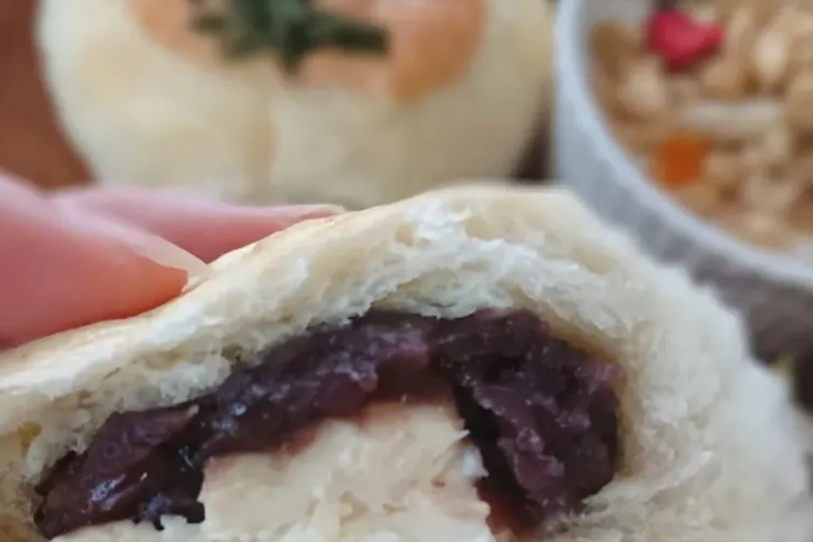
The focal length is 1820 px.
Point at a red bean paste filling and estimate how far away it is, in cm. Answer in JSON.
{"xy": [344, 376], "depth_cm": 16.4}
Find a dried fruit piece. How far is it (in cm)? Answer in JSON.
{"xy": [681, 38], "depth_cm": 28.1}
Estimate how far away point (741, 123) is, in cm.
27.3
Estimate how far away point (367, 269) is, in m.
0.16
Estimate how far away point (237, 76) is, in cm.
26.4
